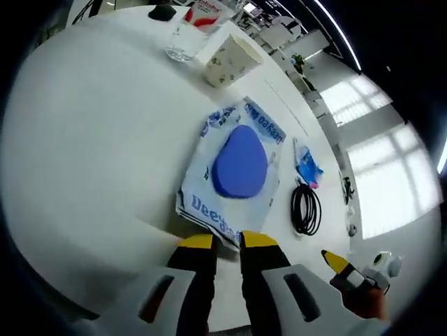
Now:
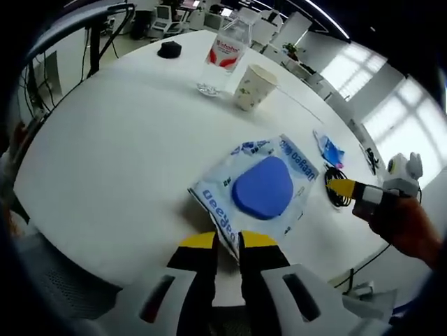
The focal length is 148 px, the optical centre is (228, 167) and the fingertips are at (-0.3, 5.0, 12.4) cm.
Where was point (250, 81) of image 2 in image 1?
[225, 49]
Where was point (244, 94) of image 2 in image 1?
[215, 64]
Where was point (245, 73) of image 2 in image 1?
[224, 42]
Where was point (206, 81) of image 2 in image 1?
[177, 43]
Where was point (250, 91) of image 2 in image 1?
[222, 61]
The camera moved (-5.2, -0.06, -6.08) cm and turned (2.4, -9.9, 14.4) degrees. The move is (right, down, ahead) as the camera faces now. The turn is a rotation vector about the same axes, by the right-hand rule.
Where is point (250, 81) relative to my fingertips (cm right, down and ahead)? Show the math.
Same point in image 1: (225, 49)
Lens distortion: too large to triangulate
Depth ≈ 22.2 cm
Right of the camera ≈ 3.7 cm
Down from the camera ≈ -14.7 cm
Offset = (right, down, depth) - fingertips = (3.7, -14.7, 22.2) - (-0.3, 5.0, 12.4) = (4.0, -19.7, 9.8) cm
Between the fingers? no
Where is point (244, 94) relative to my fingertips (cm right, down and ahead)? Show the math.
Same point in image 1: (215, 64)
Lens distortion: too large to triangulate
Depth ≈ 24.5 cm
Right of the camera ≈ 2.9 cm
Down from the camera ≈ -13.3 cm
Offset = (right, down, depth) - fingertips = (2.9, -13.3, 24.5) - (-0.3, 5.0, 12.4) = (3.2, -18.3, 12.1) cm
Between the fingers? no
